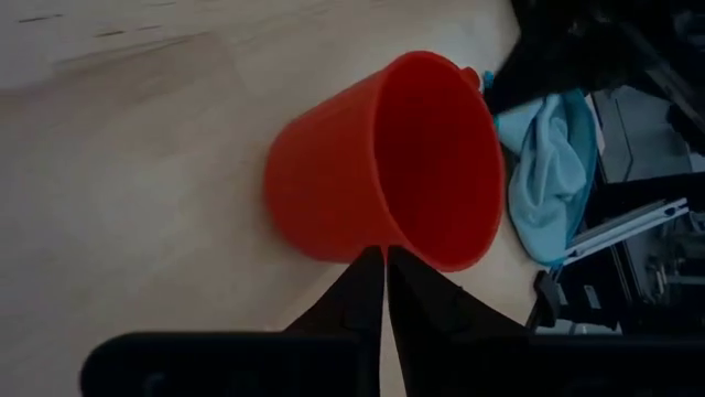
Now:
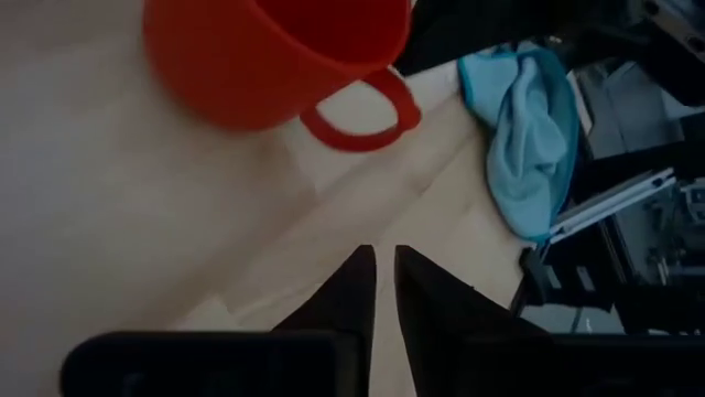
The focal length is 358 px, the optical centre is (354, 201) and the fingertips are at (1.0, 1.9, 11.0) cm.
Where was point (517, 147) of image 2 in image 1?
[539, 176]
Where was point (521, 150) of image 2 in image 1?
[543, 179]
